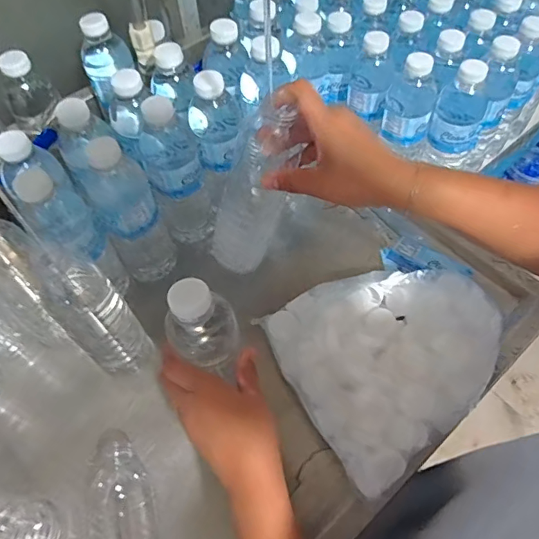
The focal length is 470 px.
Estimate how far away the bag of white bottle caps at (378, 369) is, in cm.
48.2
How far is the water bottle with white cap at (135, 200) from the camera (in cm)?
51.8
